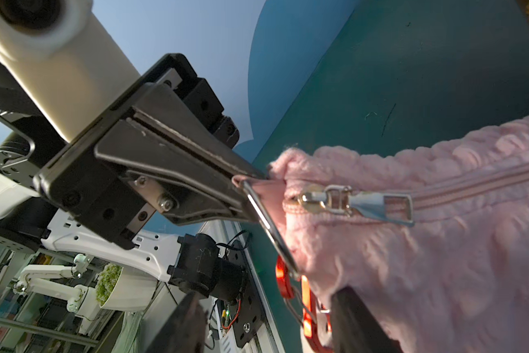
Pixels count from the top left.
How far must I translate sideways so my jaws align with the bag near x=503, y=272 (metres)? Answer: 0.095 metres right.
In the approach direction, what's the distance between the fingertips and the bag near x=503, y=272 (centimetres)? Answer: 1.5 centimetres.
